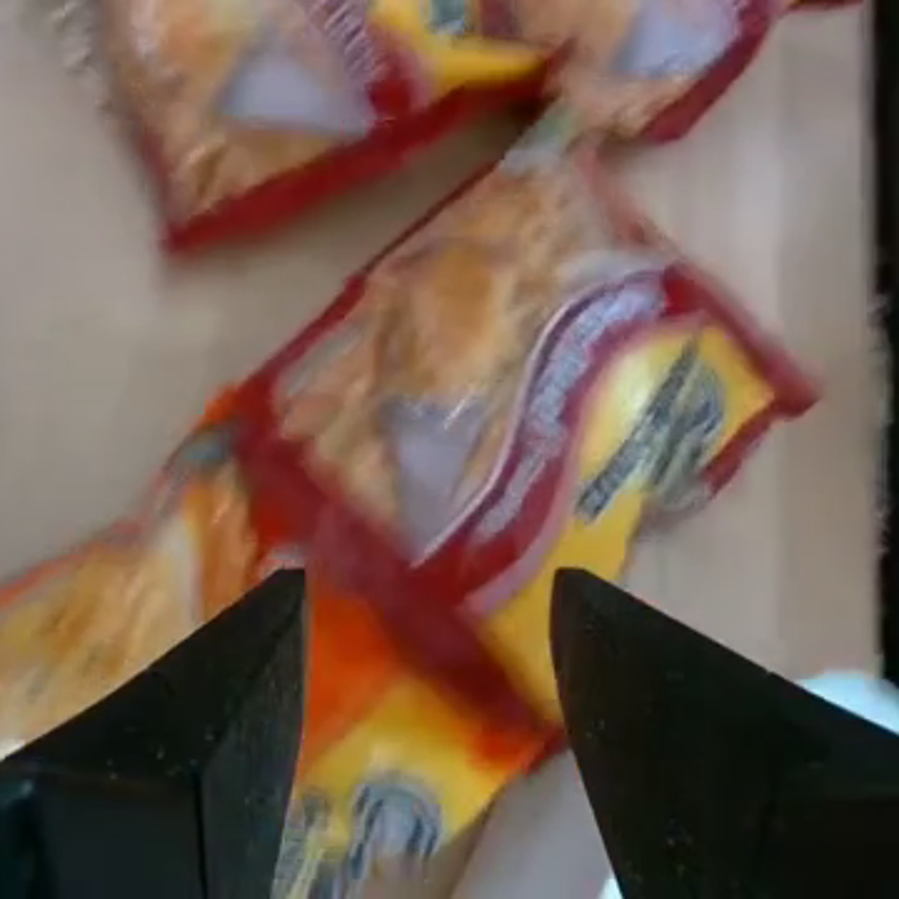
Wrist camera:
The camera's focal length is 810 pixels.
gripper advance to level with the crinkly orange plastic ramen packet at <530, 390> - 82 mm
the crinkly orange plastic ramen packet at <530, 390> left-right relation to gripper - right
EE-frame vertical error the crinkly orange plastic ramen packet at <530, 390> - up by 7 mm
